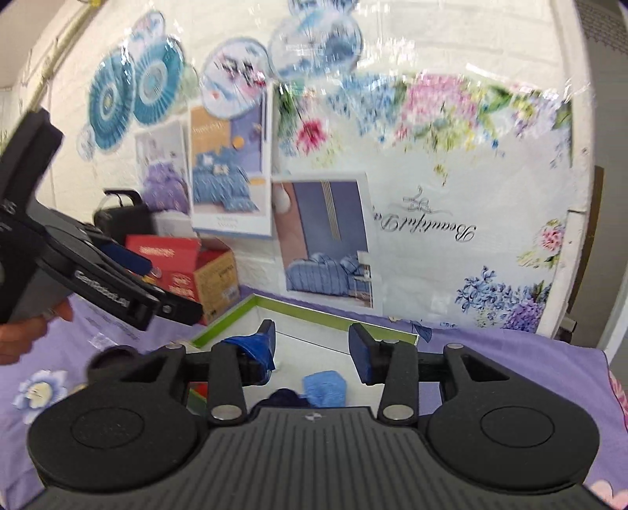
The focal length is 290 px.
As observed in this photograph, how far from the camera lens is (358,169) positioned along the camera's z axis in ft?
1.37

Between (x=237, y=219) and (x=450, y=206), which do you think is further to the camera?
(x=237, y=219)

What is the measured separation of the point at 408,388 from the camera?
0.07m

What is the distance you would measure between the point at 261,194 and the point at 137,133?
1.357 feet

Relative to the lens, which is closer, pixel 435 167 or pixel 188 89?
pixel 435 167

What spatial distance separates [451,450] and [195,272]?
1.632ft

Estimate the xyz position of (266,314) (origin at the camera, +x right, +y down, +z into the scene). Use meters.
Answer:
(-0.081, 0.098, 0.487)

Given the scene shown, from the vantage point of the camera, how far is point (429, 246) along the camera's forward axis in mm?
411

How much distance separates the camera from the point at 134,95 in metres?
0.55

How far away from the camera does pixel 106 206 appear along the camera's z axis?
2.373 ft

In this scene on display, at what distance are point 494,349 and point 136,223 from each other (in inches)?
29.91

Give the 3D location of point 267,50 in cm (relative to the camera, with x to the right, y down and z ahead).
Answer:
(-8.1, -35.5, 41.2)

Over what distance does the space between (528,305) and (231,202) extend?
0.54m

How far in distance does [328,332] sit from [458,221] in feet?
0.82

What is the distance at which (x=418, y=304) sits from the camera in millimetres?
452

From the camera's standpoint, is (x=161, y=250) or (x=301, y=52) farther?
(x=161, y=250)

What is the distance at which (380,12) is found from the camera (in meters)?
0.33

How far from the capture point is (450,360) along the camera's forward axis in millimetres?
77

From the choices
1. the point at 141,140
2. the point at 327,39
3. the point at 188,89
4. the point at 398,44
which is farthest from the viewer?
the point at 141,140

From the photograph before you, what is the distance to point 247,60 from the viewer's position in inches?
16.93

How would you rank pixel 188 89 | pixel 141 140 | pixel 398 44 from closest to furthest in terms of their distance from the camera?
pixel 398 44 → pixel 188 89 → pixel 141 140

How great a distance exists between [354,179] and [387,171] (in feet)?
0.18

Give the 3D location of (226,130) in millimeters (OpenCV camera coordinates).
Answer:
(-161, -230, 486)
